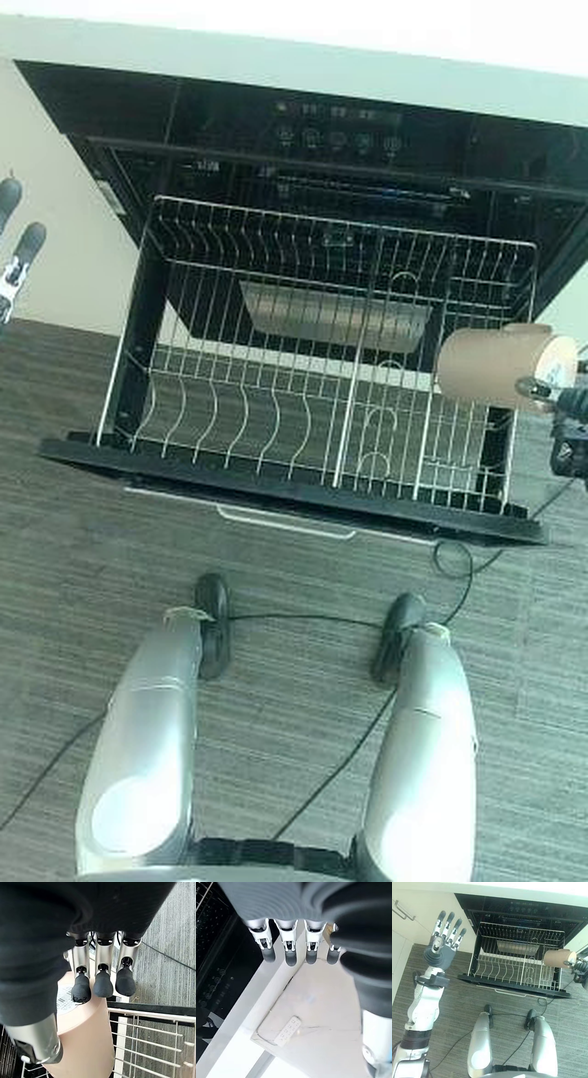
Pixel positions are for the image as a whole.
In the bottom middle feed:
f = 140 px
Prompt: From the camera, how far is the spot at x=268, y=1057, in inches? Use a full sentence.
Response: The distance between the lens and the spot at x=268, y=1057 is 40.9 in.

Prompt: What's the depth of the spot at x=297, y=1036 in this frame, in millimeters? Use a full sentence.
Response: In camera coordinates, the spot at x=297, y=1036 has a depth of 855 mm.

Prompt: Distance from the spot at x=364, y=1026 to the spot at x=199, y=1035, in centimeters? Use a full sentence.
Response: A straight line from the spot at x=199, y=1035 to the spot at x=364, y=1026 would be 43.1 cm long.

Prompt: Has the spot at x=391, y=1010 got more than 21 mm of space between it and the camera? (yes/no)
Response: yes

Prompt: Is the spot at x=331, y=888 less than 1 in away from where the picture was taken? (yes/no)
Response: no

